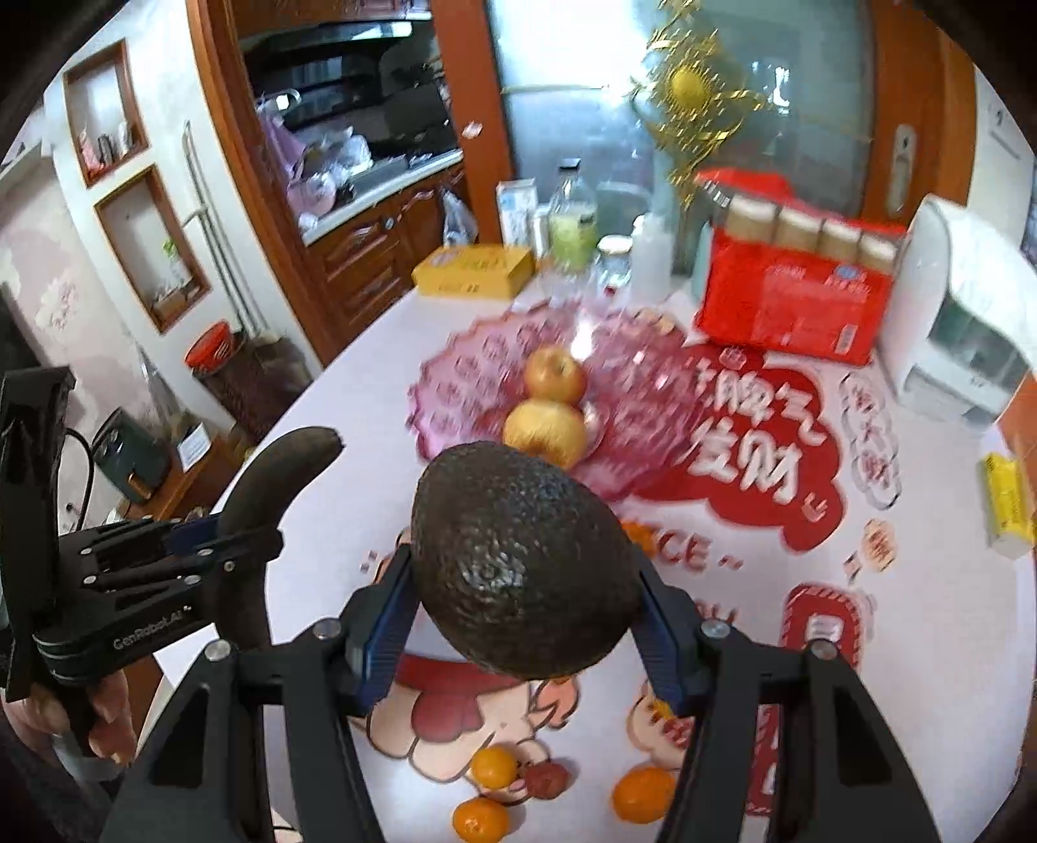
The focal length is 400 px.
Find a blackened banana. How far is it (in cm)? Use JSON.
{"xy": [272, 480], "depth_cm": 17.2}
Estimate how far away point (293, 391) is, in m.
1.41
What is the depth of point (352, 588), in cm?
32.9
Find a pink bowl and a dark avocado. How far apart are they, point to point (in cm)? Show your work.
Pink bowl: at (468, 388), depth ≈ 42.5 cm
Dark avocado: at (525, 556), depth ≈ 8.4 cm
Difference across the image ≈ 10.5 cm
Depth difference = 42.5 − 8.4 = 34.1 cm
Distance = √(difference across the image² + depth difference²) = √(10.5² + 34.1²) = 35.7 cm
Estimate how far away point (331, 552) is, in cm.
35.6
